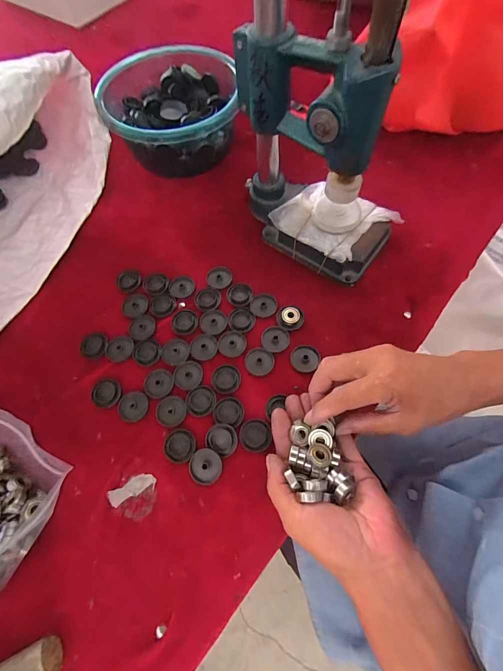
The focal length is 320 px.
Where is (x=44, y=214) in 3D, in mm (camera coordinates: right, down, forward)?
(-308, -180, 474)

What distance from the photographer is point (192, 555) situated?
297 mm

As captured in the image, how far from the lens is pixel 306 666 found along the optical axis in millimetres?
794

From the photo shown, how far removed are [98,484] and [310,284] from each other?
1.087 ft

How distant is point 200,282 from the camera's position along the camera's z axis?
422mm

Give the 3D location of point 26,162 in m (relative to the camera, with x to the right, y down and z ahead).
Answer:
(-0.370, -0.285, 0.524)

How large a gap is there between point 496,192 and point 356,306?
292 mm

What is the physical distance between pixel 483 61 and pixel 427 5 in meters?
0.121

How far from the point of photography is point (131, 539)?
30.6 centimetres

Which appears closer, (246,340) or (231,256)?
(246,340)

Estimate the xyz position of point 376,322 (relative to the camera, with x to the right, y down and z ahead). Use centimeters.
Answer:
(15.3, -1.6, 39.0)

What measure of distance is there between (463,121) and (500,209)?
5.87 inches

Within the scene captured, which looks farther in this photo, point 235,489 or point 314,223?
point 314,223

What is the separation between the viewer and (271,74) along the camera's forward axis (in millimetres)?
301

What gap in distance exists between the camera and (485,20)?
37.7 centimetres

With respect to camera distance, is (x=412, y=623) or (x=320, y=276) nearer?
(x=412, y=623)

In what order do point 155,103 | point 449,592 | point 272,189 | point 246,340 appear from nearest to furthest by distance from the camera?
point 449,592, point 246,340, point 272,189, point 155,103

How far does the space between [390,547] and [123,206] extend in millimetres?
517

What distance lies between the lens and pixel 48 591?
11.57 inches

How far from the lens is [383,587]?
0.710 feet

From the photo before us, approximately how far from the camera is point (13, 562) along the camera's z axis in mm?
285

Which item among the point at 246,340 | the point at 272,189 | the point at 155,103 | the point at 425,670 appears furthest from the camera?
the point at 155,103

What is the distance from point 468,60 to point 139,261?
0.498m
